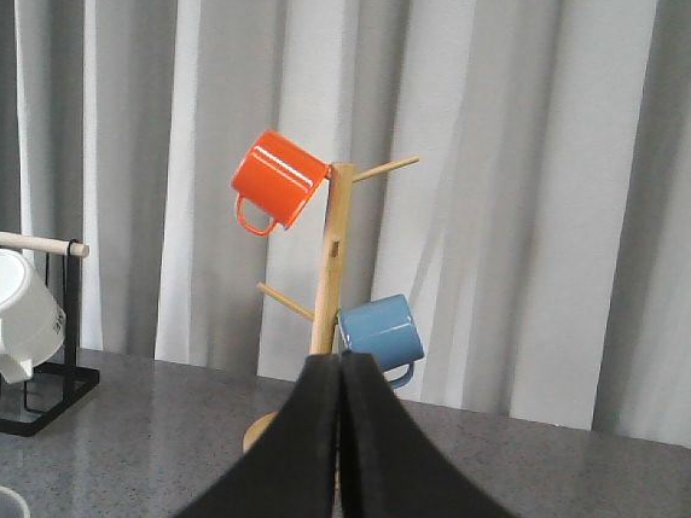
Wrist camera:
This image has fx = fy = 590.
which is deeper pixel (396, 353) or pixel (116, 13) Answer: pixel (116, 13)
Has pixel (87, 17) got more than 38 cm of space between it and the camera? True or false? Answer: true
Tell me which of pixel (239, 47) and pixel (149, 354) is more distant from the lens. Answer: pixel (149, 354)
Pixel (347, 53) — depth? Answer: ~65.1 cm
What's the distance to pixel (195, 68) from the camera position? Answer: ~66.7 cm
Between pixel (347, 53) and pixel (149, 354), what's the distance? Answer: ~46.3 cm
